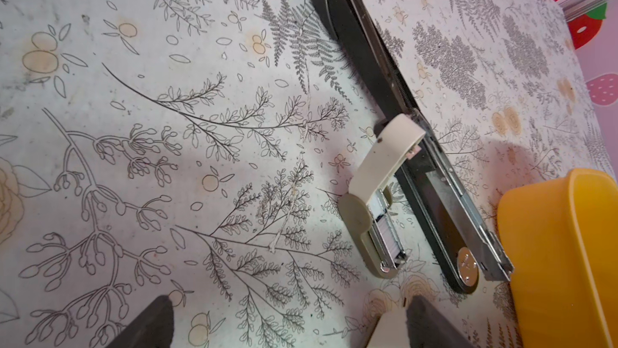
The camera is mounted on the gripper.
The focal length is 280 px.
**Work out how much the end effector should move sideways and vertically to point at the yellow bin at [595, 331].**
230 millimetres right and 121 millimetres down

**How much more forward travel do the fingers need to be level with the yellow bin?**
68 millimetres

